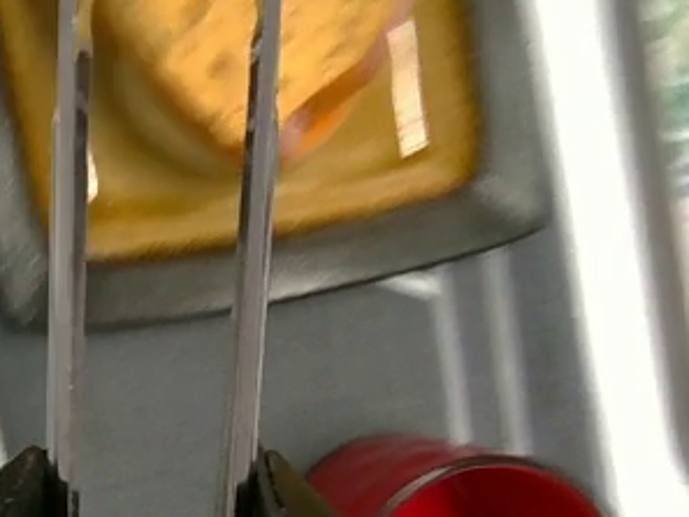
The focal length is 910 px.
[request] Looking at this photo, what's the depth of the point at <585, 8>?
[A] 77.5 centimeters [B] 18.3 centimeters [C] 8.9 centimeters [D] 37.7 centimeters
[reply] [D]
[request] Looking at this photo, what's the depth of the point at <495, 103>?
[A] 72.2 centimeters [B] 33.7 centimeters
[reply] [B]
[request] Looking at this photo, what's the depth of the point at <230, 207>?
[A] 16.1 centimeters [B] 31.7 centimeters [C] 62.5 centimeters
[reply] [B]
